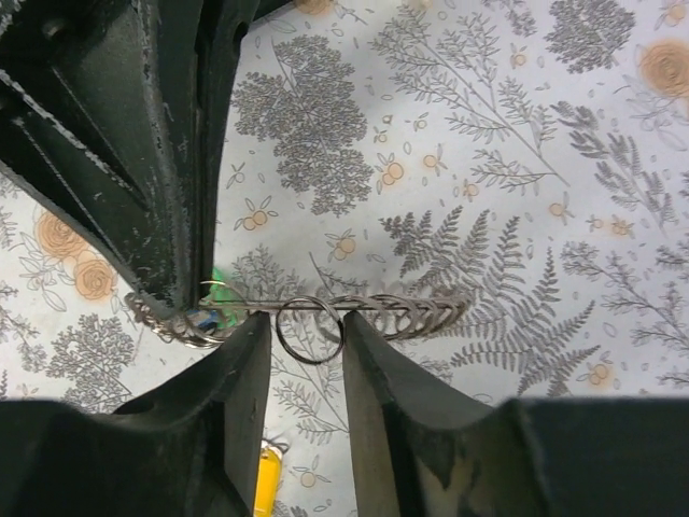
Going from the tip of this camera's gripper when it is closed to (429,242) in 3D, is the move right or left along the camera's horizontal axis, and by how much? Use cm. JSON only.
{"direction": "right", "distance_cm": 6.7}

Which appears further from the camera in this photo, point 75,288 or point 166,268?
point 75,288

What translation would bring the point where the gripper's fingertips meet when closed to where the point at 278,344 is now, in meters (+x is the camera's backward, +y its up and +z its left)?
(-0.149, -0.035, 0.030)

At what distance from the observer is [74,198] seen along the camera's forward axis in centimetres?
12.7

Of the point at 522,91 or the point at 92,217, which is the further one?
the point at 522,91

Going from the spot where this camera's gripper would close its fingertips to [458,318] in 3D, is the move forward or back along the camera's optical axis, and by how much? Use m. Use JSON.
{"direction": "forward", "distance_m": 0.154}

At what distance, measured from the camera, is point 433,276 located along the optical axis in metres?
0.308

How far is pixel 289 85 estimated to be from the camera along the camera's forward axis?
323 millimetres

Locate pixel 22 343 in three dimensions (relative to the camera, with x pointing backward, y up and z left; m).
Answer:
(-0.291, -0.056, 0.215)

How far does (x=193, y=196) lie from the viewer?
0.407ft

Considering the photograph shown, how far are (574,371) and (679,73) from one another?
216 mm

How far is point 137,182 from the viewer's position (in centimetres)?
12.1

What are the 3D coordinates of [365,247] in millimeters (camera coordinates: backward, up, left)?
(-309, 7, -13)

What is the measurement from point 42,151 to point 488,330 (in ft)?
0.864

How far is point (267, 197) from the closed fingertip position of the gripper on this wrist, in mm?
178

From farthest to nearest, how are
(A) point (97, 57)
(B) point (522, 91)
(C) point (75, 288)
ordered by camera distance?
(B) point (522, 91), (C) point (75, 288), (A) point (97, 57)

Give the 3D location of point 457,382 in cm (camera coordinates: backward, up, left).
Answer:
(-29.9, -7.9, -7.0)

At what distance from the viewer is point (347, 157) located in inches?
12.48

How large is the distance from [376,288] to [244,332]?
0.192 m

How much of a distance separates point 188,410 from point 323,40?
313 mm

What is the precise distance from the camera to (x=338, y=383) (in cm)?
29.6

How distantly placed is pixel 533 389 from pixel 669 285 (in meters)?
0.111

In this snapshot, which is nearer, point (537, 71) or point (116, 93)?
point (116, 93)

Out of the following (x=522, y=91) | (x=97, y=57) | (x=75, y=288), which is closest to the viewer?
(x=97, y=57)

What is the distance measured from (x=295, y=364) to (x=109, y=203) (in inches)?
7.61

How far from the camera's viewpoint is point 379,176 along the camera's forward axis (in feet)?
1.037

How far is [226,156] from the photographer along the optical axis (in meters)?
0.314
